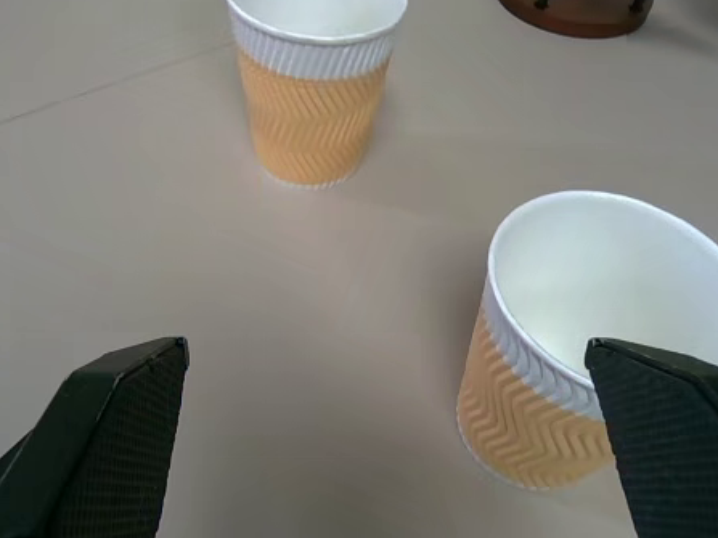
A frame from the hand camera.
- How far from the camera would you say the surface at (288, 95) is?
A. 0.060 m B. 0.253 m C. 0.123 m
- B
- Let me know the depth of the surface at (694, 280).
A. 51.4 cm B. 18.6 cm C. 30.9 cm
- B
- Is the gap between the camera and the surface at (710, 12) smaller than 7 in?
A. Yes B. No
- B
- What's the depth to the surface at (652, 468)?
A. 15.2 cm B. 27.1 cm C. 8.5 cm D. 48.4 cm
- C
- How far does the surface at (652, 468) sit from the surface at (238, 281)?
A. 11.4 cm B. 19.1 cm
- B
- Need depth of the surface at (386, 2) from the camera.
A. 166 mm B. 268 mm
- B
